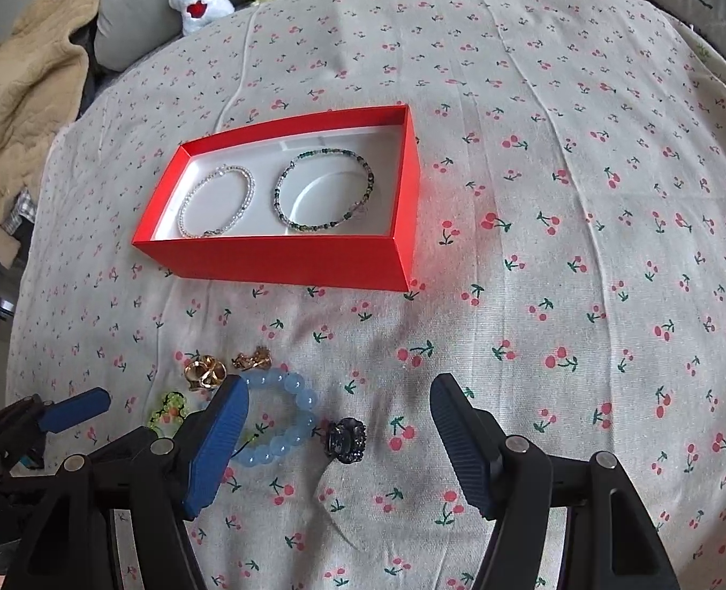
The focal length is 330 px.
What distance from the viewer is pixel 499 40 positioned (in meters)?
0.24

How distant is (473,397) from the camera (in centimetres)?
15.2

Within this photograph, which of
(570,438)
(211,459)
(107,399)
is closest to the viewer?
(211,459)

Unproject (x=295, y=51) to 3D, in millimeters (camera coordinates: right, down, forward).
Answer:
(-72, -280, 296)

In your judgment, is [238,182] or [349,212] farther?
[238,182]

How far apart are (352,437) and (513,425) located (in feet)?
0.27

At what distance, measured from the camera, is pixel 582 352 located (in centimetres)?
14.4

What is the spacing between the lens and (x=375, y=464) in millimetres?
151

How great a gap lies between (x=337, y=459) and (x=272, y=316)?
0.312ft

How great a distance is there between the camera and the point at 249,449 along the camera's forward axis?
169 millimetres

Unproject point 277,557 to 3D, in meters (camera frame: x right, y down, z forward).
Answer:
(-0.044, 0.144, 0.133)

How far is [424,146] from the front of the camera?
21.7cm

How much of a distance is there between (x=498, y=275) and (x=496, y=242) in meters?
0.02

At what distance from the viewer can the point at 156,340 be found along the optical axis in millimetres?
211

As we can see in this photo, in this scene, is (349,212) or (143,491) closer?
(143,491)

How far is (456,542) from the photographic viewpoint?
11.8 cm

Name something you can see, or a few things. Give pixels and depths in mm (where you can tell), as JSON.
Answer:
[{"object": "tan blanket", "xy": [13, 93]}, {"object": "pale sheet", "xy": [565, 159], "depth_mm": 185}, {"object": "gray pillow", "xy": [136, 4]}]

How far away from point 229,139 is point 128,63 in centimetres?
77.8
